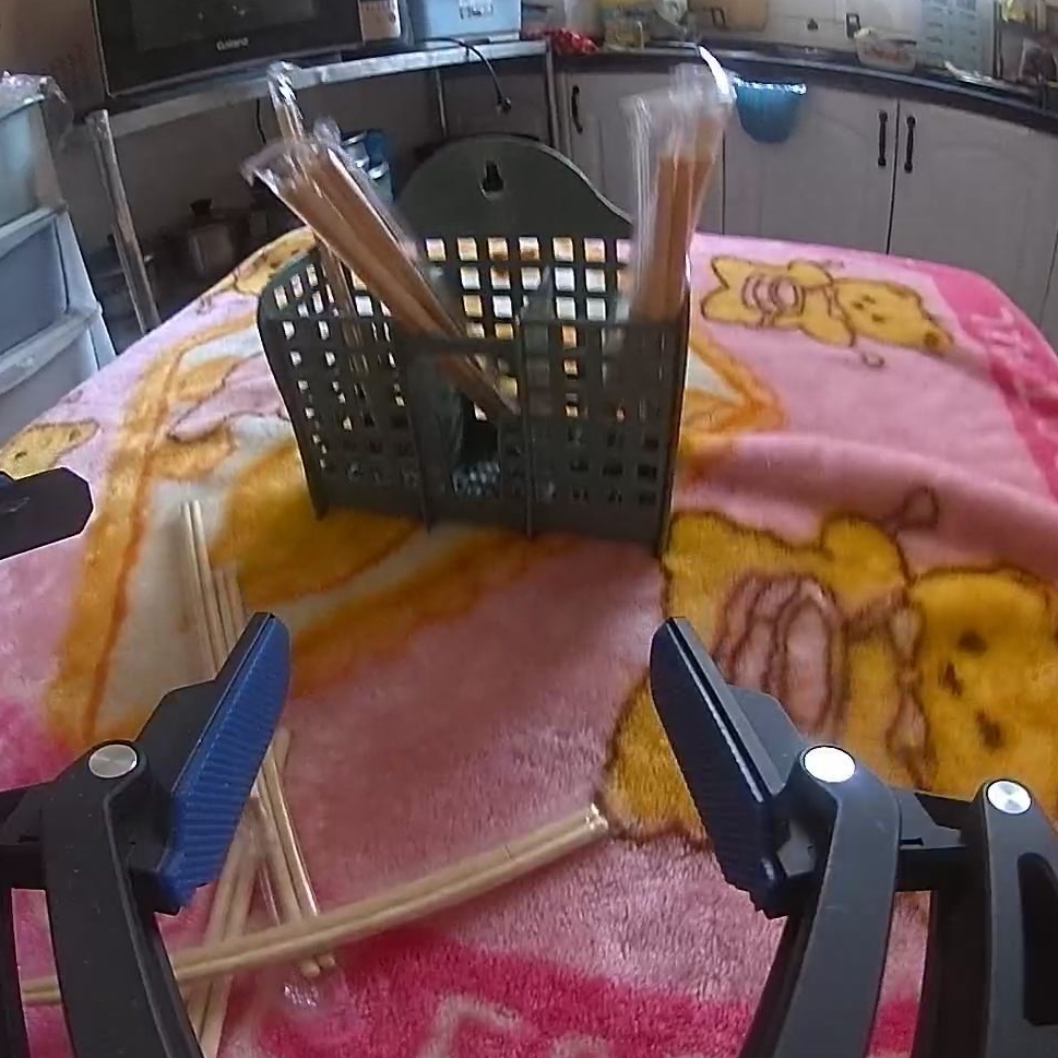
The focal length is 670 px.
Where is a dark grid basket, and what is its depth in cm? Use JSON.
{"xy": [388, 436], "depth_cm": 29.5}
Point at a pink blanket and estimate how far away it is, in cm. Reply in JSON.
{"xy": [915, 538], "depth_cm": 26.4}
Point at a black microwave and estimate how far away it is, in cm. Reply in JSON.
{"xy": [145, 7], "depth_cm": 67.1}
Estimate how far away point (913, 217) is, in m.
1.170
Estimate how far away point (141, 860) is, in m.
0.061
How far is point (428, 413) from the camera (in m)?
0.282
